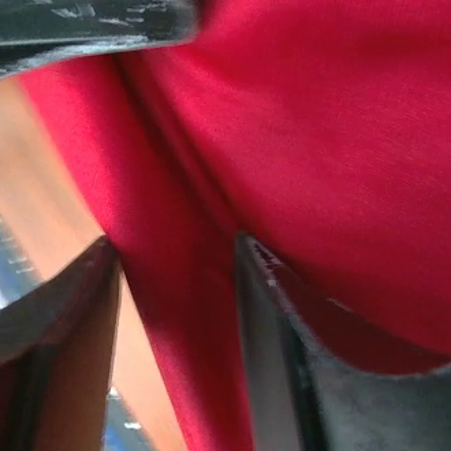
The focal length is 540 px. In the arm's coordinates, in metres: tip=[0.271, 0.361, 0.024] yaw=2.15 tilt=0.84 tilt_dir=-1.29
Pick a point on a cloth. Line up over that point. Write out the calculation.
Cloth: at (384, 103)
Going straight down, the gripper lands at: (176, 244)
Offset right in the picture: about 0.042 m
Offset up in the picture: about 0.056 m
Picture right, in the arm's axes = (cos(yaw), sin(yaw)) = (cos(2.15), sin(2.15)) = (-0.547, 0.837)
Picture up, in the arm's axes = (-sin(yaw), cos(yaw)) = (-0.837, -0.547)
Move = offset right * picture right + offset up * picture up = 0.042 * (-0.547, 0.837) + 0.056 * (-0.837, -0.547) = (-0.070, 0.005) m
Goal = tip + move = (0.271, 0.361) + (-0.070, 0.005) = (0.201, 0.366) m
Distance to move = sqrt((-0.070)^2 + 0.005^2) = 0.070 m
Already lined up (within 0.02 m)? 0.070 >= 0.02, so no
